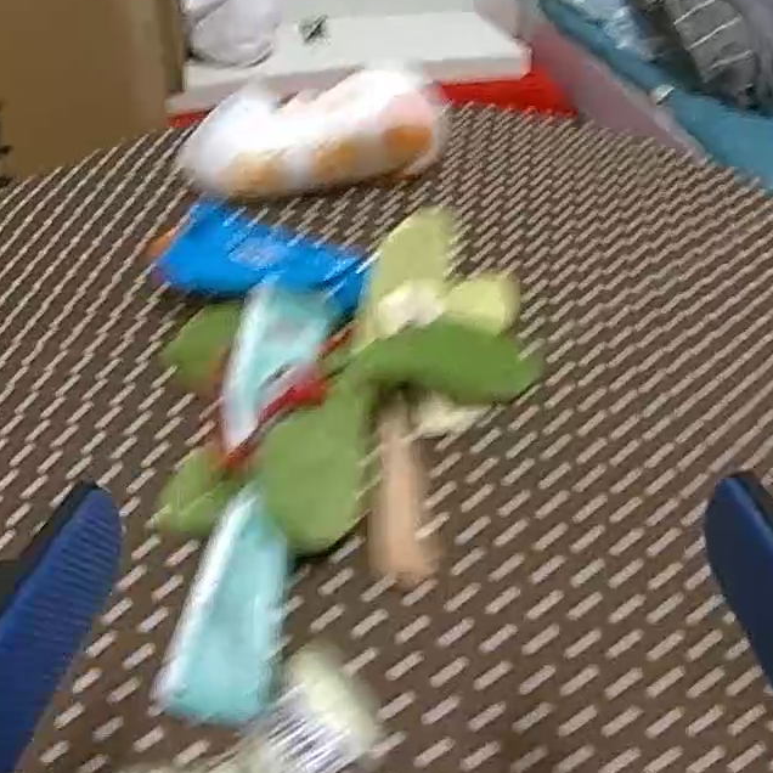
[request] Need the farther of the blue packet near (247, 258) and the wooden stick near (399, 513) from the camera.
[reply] The blue packet.
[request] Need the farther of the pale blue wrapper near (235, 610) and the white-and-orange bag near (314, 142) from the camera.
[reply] The white-and-orange bag.
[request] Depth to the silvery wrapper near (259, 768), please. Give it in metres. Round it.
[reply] ~0.15 m.
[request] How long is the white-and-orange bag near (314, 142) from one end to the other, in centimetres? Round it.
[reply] ~13 cm.
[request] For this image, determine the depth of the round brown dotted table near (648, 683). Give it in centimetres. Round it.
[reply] ~17 cm.
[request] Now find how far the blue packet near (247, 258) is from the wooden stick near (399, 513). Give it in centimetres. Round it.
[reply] ~13 cm.
